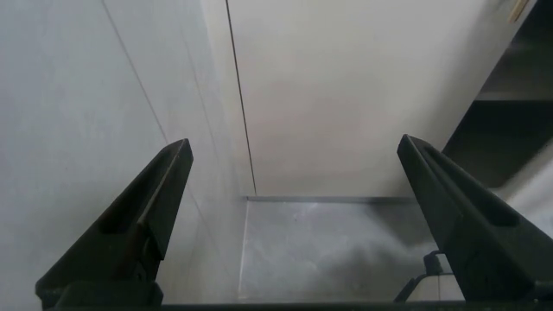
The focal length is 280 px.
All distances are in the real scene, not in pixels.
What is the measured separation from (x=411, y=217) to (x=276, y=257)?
1.272 ft

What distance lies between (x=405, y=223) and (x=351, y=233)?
15.6 cm

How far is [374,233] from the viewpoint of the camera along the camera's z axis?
0.747 m

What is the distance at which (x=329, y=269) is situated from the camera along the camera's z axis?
688 mm

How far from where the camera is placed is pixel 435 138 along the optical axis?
59.2 centimetres

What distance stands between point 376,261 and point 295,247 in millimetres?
205

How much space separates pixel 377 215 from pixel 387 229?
0.147 feet

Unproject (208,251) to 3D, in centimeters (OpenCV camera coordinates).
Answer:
(-10.4, 14.3, 43.6)

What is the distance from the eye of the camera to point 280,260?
2.299ft

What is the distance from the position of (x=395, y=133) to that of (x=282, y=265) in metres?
0.405

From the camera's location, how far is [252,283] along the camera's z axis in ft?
2.183

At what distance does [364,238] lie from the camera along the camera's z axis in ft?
2.421

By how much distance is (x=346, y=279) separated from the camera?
676mm

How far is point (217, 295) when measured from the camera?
0.479 m

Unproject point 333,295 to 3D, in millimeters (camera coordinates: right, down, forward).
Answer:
(133, 316, 654)

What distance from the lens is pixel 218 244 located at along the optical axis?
0.487 meters

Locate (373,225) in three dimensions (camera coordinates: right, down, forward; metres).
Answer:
(0.263, 0.177, 0.760)
